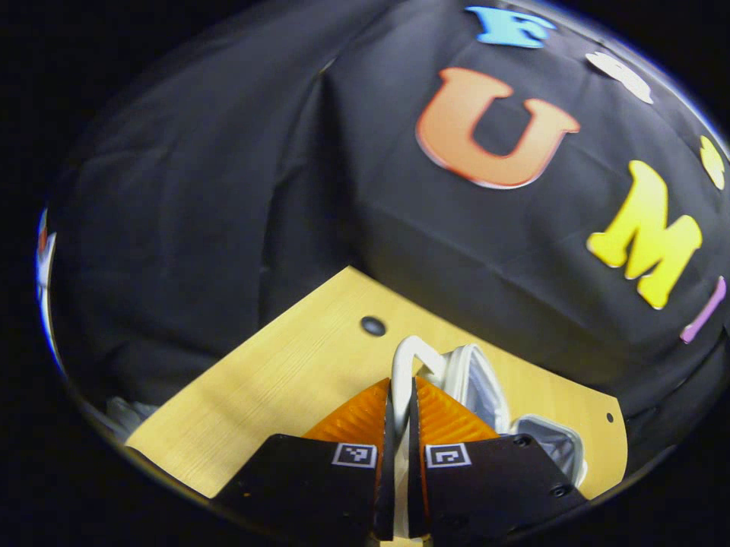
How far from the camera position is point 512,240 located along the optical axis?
0.384 meters

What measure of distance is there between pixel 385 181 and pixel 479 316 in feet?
1.221

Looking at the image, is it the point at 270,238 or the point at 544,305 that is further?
the point at 270,238

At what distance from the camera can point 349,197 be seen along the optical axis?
1.538ft

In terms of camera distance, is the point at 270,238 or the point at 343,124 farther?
the point at 270,238

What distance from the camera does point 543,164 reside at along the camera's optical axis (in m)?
0.310

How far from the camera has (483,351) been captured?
449mm

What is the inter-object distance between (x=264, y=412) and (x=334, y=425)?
0.209 m

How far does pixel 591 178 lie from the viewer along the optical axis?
0.881 ft

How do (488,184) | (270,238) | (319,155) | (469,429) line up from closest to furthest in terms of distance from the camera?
(469,429) → (488,184) → (319,155) → (270,238)

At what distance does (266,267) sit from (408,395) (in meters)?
0.560

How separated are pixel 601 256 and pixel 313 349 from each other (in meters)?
0.560

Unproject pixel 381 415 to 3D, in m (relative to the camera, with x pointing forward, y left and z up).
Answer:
(0.088, -0.004, -0.069)

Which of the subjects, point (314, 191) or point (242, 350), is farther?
point (314, 191)

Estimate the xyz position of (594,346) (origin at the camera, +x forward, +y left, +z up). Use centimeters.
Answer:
(36.1, -54.6, -20.9)

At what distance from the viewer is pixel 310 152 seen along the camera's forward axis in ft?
1.467

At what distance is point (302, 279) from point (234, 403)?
427mm

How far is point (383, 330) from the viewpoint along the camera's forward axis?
0.409 meters

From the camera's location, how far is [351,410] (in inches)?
3.67

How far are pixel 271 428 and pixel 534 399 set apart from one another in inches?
19.20

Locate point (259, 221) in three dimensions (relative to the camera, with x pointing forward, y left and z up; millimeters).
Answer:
(491, 238, 128)

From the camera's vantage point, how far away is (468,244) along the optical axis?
1.379 feet

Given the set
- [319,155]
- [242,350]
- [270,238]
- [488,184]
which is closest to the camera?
[242,350]
